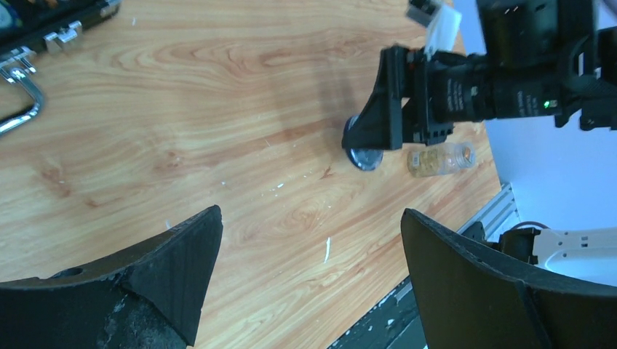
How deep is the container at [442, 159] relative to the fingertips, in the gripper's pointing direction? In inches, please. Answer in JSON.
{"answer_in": 9.8}

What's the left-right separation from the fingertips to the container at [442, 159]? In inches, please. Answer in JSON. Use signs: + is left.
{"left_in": -7.9}

